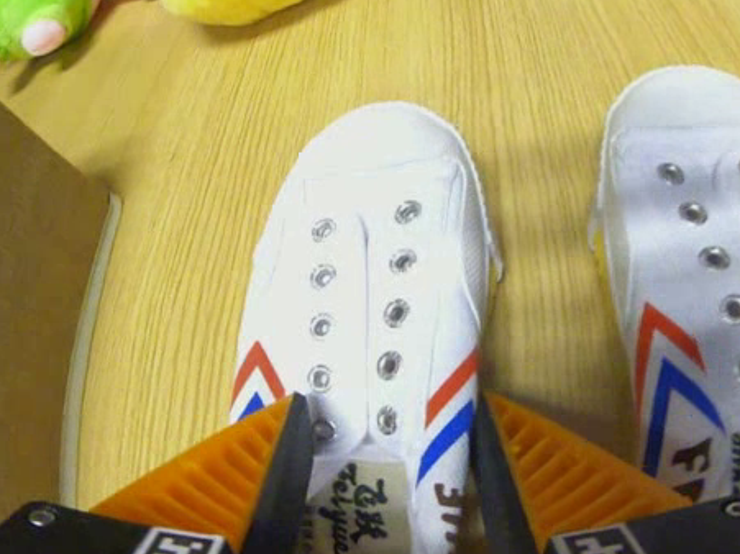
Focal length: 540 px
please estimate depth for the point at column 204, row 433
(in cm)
22.3 cm.
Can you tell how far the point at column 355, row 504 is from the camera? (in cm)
14.1 cm.
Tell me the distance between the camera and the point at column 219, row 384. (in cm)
23.0 cm.
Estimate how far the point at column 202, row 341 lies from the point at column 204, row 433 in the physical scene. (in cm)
5.0 cm.
